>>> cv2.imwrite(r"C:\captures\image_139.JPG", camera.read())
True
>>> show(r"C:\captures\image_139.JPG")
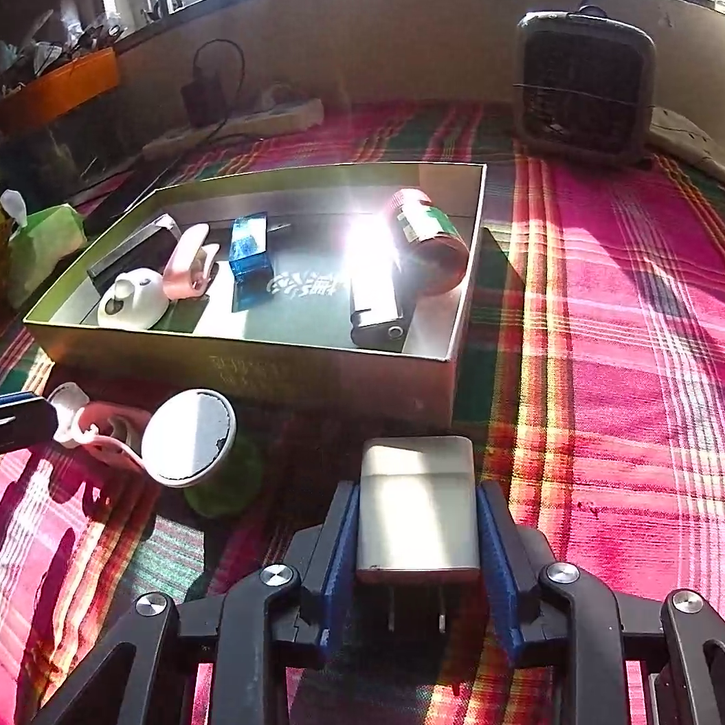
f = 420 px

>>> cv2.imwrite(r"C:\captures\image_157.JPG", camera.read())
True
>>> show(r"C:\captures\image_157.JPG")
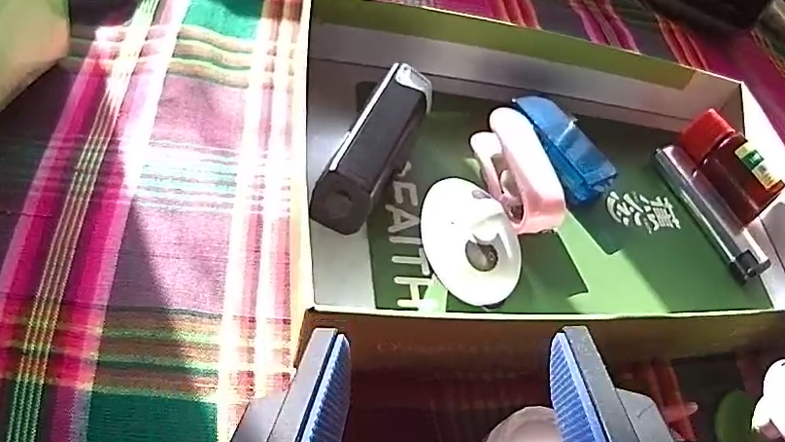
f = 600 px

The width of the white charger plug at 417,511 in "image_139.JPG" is 31 millimeters.
